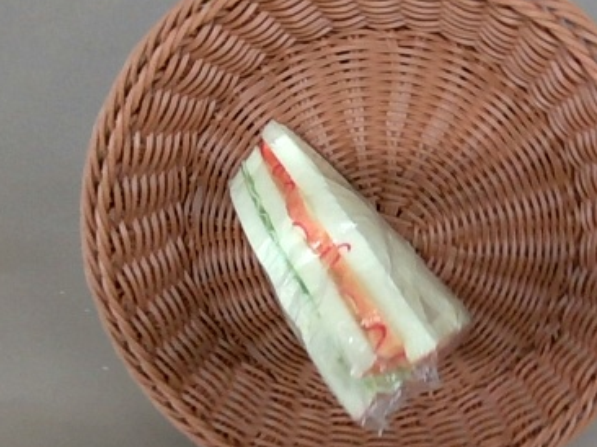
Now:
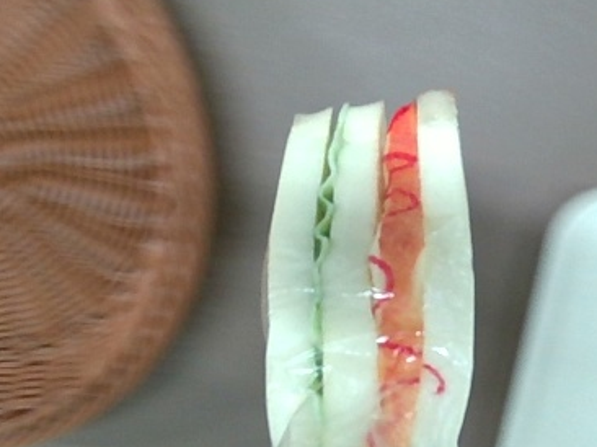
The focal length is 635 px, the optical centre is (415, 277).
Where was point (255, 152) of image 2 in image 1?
out of view
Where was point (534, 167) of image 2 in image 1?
out of view
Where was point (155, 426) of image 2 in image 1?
hidden
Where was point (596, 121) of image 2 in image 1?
out of view
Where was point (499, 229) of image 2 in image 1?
out of view
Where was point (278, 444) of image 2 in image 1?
moved
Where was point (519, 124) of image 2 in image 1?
out of view
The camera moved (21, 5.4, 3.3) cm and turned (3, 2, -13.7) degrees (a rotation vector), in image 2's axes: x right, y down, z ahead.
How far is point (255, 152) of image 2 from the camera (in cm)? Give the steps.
Match in image 1: out of view, so can't triangulate
Depth ≈ 32.6 cm
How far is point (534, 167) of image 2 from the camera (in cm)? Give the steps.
Match in image 1: out of view, so can't triangulate
Depth ≈ 32.8 cm
